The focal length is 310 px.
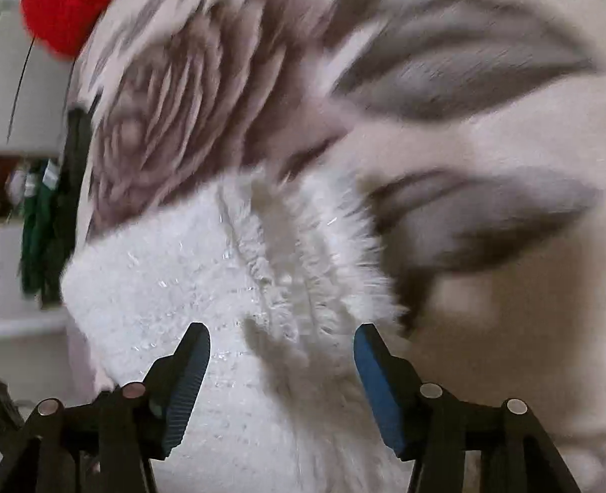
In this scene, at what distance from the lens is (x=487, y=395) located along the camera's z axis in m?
0.146

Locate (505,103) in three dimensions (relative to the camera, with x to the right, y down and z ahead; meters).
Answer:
(0.116, -0.080, 0.133)

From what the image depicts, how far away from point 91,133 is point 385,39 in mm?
599

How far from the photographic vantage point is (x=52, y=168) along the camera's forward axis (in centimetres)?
50.0

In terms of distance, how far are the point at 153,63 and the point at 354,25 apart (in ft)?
1.046

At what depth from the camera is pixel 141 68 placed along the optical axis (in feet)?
1.216

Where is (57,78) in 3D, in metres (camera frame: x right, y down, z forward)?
(-1.159, -0.822, 0.961)

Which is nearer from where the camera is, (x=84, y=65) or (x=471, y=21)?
(x=471, y=21)

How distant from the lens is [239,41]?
0.247 m

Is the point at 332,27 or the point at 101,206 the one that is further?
the point at 101,206

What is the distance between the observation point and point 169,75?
0.321m

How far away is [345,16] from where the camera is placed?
181 mm

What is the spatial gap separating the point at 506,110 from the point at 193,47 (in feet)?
1.083

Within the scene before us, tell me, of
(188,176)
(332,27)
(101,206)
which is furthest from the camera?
(101,206)

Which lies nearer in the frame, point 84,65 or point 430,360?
point 430,360

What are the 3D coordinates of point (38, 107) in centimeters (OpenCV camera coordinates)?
(-120.3, -65.4, 91.7)

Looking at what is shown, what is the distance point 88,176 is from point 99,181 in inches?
3.26

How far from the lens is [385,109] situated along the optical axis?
17.5 cm

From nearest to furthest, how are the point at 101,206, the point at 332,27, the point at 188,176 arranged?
the point at 332,27 < the point at 188,176 < the point at 101,206

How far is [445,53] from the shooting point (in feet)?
0.484

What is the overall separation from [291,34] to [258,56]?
0.127 feet

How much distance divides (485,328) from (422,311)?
0.134 feet

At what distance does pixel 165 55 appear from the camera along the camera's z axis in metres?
0.329
